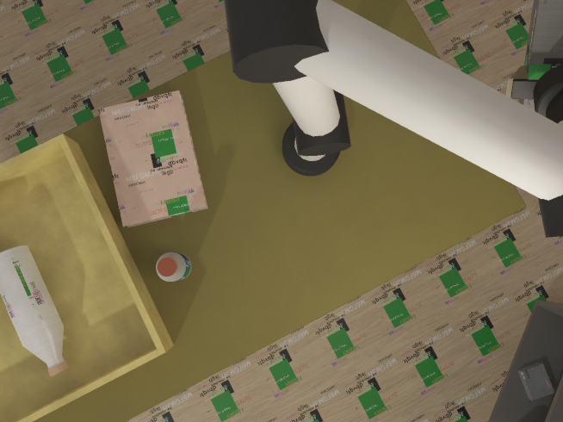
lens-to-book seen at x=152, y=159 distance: 93cm.
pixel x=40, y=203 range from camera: 94cm.
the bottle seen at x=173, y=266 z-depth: 83cm.
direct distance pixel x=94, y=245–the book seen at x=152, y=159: 18cm.
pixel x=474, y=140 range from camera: 43cm.
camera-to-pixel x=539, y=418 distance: 176cm.
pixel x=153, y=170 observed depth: 93cm.
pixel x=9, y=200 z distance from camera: 94cm.
